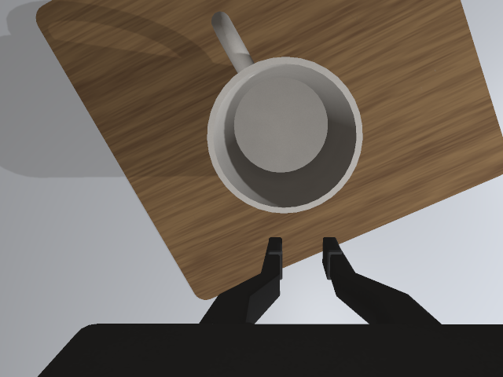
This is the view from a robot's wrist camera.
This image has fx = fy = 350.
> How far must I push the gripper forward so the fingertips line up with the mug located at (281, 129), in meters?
0.118 m
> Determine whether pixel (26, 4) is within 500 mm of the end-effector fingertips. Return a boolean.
true
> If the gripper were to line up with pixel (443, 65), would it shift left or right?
right
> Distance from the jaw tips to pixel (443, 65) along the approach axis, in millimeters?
122 mm
